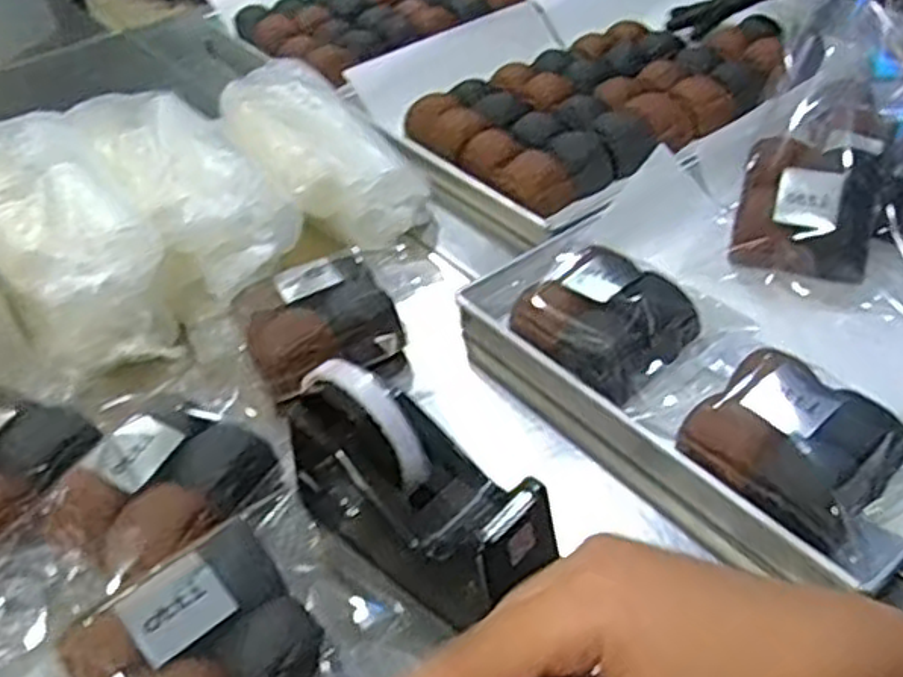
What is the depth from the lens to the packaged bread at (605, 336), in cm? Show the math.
Opposite edges: (545, 276), (669, 365)
Actual span across the line of sight ≈ 10.1 cm
Apparent span = √((669 − 545)² + (365 − 276)²) = 153 px
Focal length ≈ 880 px
Depth = focal length × actual span / apparent span = 880 × 10.1 / 153 = 58.1 cm
